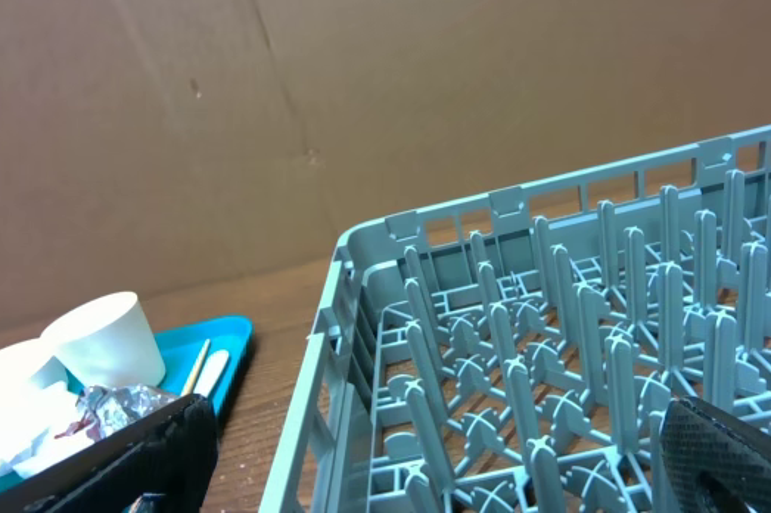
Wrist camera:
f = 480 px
Tell me the sideways distance I'd have to cover to line up with the cup at (x=98, y=338).
(A) 0.281 meters to the right (B) 0.281 meters to the left
(B)

Would moving the gripper 0.5 meters in its pointing direction leave it still before the cup at (x=98, y=338)?
(A) No (B) Yes
(A)

